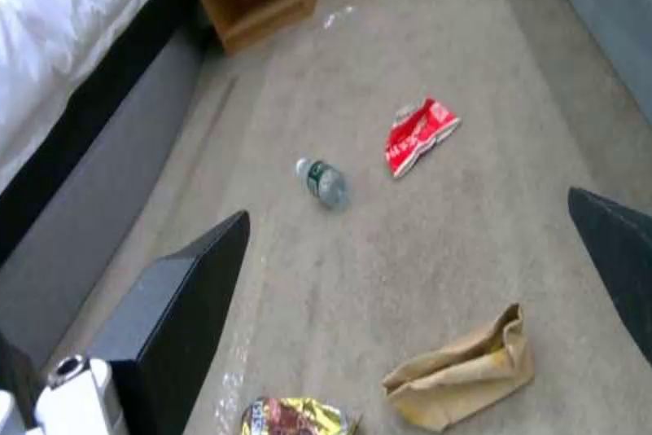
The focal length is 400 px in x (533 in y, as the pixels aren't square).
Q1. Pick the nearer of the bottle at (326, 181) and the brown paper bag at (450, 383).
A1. the brown paper bag

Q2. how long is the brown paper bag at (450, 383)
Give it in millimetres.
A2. about 166mm

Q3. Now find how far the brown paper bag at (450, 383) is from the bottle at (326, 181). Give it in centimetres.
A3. about 41cm

